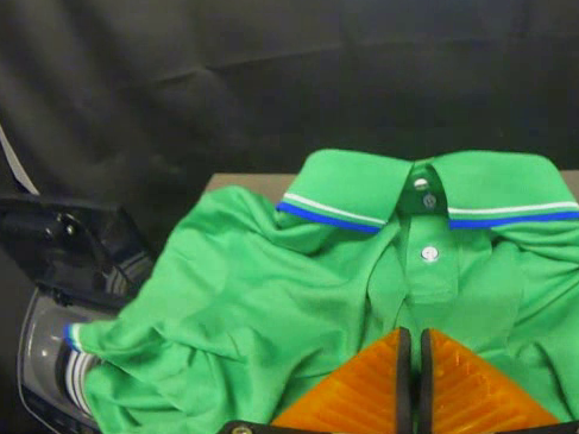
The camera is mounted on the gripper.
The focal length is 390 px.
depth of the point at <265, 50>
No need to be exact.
Roughly 73 cm.
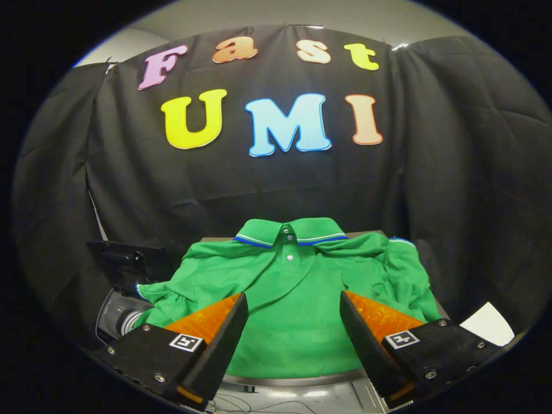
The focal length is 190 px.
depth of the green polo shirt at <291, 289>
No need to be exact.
Roughly 23 cm.
